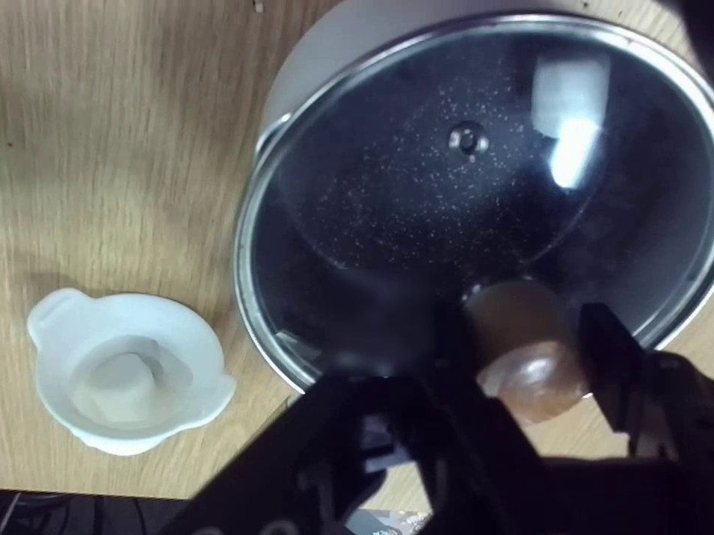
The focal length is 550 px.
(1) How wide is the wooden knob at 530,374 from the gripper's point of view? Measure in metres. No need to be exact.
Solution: 0.03 metres
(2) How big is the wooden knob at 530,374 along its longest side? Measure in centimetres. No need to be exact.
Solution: 4 centimetres
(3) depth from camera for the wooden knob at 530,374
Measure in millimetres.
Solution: 151 millimetres
